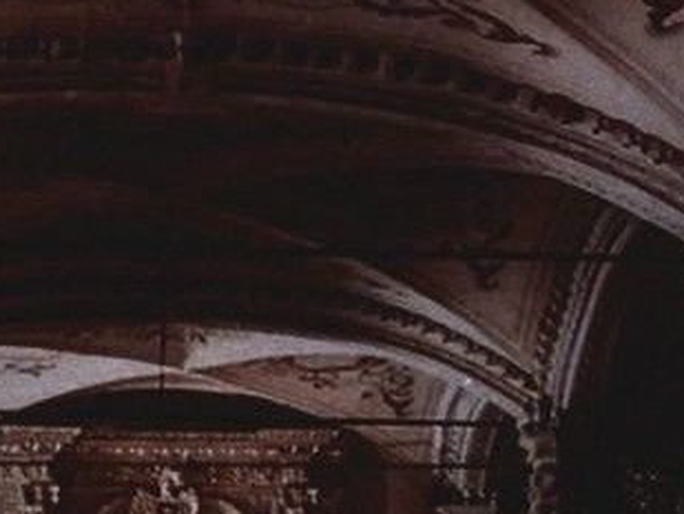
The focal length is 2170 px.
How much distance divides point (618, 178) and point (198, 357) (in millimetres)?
7783

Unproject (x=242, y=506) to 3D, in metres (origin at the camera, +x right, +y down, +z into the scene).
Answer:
(-0.83, 2.09, 18.16)

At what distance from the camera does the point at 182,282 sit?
13.0m

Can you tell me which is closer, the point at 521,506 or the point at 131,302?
the point at 131,302

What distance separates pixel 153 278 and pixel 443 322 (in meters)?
1.77

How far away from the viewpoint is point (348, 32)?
29.0ft

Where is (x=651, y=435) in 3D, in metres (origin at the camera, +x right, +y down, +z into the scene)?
(2.09, 1.20, 14.75)

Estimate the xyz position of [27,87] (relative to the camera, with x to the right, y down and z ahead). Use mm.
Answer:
(-1293, -697, 8879)

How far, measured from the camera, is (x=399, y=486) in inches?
725

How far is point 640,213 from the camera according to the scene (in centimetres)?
916

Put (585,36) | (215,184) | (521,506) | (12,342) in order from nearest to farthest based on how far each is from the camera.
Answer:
(585,36) < (215,184) < (12,342) < (521,506)

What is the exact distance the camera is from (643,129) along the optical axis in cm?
892

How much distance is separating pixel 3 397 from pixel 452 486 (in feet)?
12.3

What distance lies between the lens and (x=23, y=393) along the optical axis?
1725 cm

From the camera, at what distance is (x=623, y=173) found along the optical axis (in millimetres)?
9044

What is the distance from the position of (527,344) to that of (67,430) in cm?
575

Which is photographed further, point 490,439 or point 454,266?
point 490,439

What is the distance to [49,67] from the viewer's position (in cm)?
885

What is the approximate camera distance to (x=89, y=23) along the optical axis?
8.77 metres

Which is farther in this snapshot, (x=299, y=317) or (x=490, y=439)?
(x=490, y=439)

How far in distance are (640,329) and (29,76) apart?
5019 mm

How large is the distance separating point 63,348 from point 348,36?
24.7 ft

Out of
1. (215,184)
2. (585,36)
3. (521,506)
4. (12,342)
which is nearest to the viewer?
(585,36)
